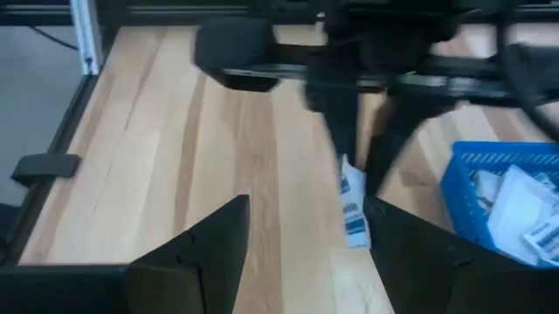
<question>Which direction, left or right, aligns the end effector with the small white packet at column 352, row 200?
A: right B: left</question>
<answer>A: right</answer>
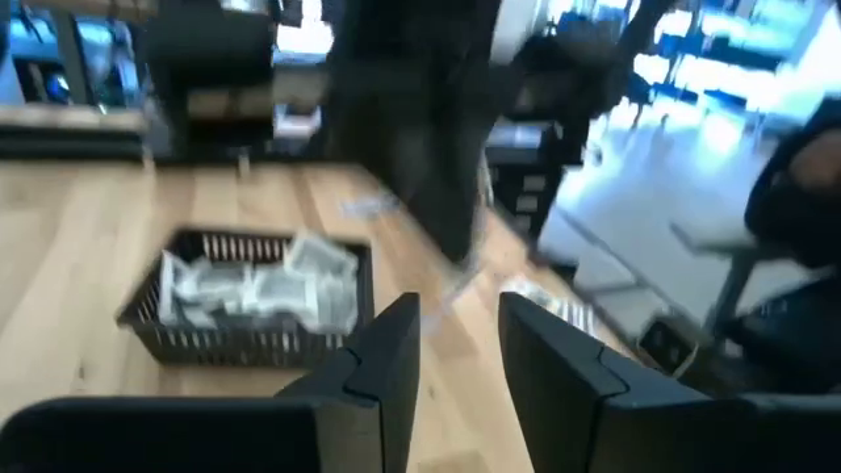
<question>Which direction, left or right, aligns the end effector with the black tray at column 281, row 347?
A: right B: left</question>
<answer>B: left</answer>
